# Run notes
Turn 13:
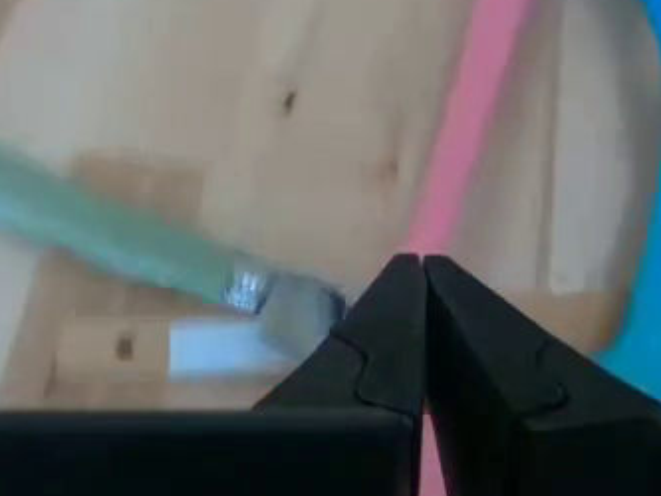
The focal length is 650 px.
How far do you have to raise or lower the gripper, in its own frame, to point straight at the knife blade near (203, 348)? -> Down by 39 millimeters
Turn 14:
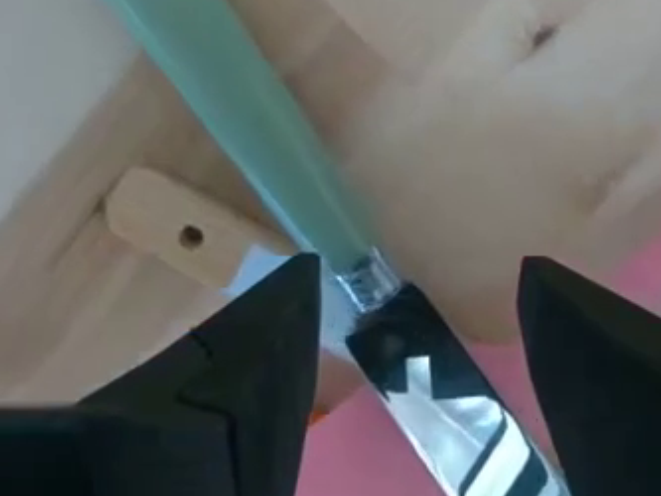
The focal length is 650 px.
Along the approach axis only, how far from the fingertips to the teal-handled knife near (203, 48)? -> 20 millimeters
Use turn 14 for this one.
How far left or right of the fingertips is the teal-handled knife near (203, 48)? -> Left by 39 millimeters
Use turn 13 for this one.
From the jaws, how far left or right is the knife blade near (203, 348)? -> Left by 50 millimeters
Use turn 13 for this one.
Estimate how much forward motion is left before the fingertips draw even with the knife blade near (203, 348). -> 37 millimeters
